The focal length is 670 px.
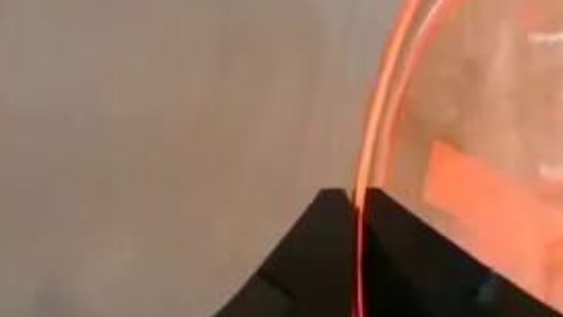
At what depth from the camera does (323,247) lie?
0.272ft

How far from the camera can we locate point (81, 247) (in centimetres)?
21.3

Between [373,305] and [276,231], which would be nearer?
[373,305]

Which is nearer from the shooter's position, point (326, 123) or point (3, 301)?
point (3, 301)

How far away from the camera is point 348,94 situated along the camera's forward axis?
0.25 metres

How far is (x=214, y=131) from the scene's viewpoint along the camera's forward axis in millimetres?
229

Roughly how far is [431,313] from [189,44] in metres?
0.17

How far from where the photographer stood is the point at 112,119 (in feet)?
0.70

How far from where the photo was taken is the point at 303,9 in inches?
9.45

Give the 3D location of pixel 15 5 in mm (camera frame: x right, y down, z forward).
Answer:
(-81, -46, 200)

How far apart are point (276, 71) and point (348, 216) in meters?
0.15

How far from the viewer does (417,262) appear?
3.10 inches

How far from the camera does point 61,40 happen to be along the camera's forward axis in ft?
0.68

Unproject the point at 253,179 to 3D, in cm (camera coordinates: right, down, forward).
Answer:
(-1.0, 0.7, 23.6)

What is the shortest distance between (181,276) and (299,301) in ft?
0.54

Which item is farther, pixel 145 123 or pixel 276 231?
pixel 276 231

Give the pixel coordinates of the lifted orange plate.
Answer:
(557, 137)

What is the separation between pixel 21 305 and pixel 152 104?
73mm
